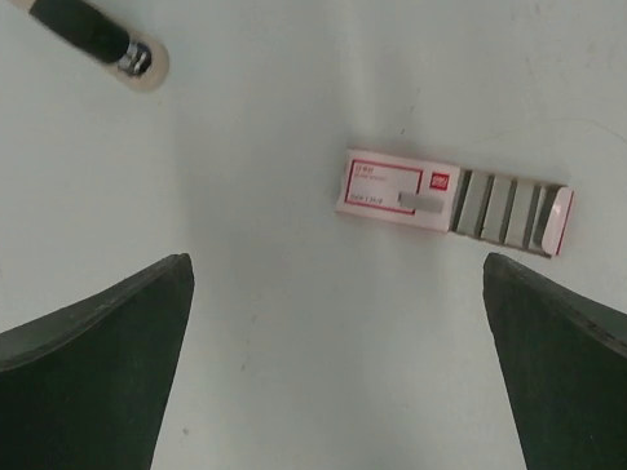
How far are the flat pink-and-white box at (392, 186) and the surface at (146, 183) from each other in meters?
0.170 m.
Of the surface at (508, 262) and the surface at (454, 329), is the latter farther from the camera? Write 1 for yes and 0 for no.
1
